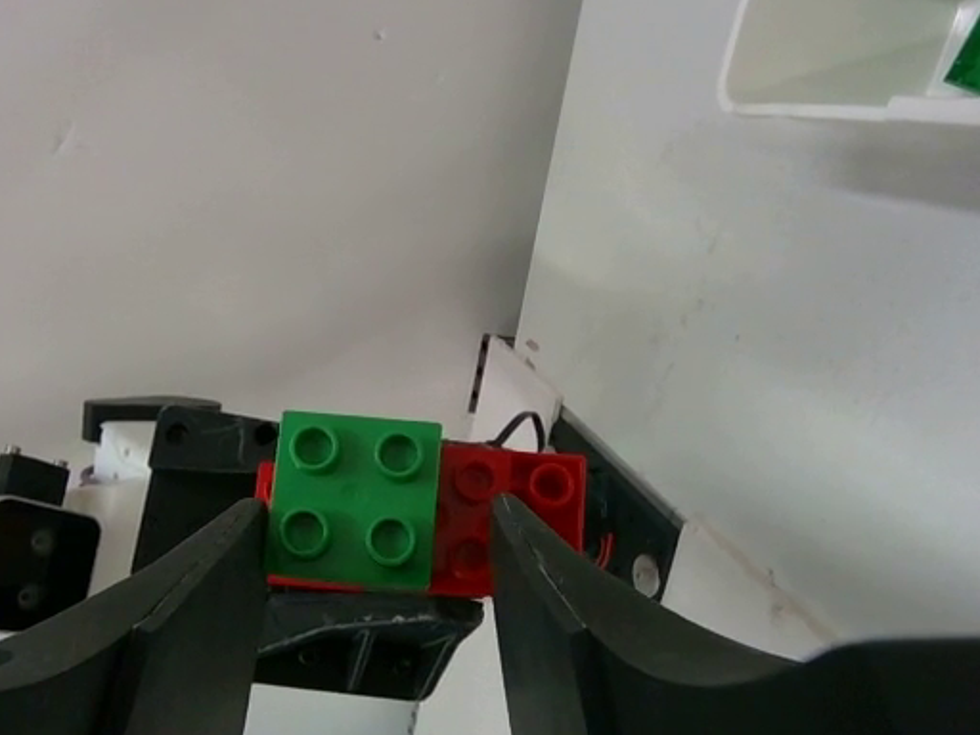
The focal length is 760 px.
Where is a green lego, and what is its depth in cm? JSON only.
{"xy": [356, 481], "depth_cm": 14.4}
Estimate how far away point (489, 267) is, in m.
0.803
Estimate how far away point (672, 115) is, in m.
0.506
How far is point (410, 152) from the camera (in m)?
0.739
